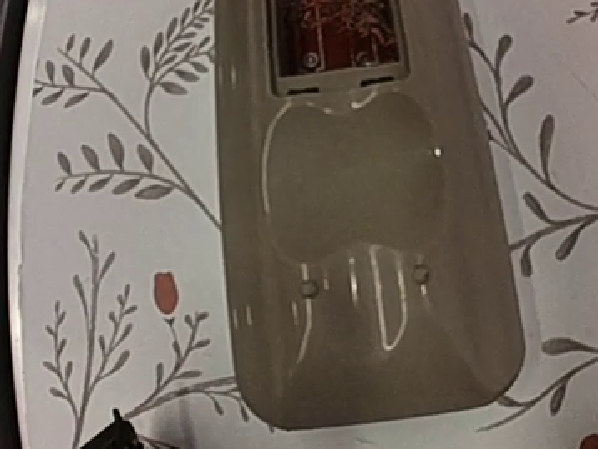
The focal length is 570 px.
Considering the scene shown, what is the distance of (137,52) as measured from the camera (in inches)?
5.00

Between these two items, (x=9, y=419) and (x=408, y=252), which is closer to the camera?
(x=408, y=252)

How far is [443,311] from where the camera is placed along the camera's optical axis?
0.084 meters

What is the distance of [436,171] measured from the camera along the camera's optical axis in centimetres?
8.8

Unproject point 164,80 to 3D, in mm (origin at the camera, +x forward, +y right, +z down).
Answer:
(124, -31, -32)

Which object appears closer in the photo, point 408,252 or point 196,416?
point 408,252

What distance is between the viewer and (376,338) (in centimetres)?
8.5

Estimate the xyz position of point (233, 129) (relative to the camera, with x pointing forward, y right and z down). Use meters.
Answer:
(0.098, -0.012, -0.016)

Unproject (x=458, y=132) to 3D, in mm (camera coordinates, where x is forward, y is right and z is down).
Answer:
(90, 26, -15)

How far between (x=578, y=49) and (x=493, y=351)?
0.070 meters

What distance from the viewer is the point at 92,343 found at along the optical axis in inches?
4.54

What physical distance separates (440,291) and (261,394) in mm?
33

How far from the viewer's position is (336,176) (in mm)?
90

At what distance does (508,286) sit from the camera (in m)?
0.088

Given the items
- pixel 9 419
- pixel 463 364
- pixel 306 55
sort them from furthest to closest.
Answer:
pixel 9 419 → pixel 306 55 → pixel 463 364

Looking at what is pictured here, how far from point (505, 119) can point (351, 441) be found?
71 mm

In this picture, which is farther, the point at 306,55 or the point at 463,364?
the point at 306,55

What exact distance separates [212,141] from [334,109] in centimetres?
3.6

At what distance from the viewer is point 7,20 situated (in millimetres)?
151

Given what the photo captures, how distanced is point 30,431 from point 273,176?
82mm

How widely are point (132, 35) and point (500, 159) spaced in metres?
0.089

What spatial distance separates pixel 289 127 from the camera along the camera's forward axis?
0.306 ft

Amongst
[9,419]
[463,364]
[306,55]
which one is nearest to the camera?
[463,364]
